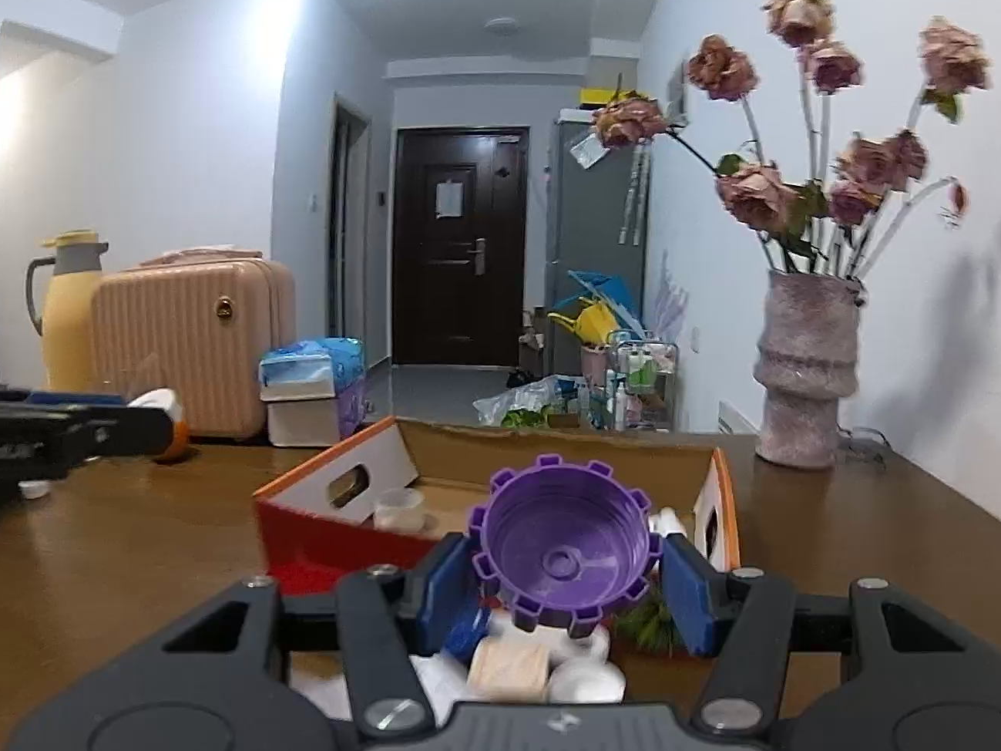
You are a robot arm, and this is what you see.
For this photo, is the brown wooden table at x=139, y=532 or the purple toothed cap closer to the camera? The purple toothed cap, it seems.
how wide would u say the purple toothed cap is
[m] About 0.045 m across.
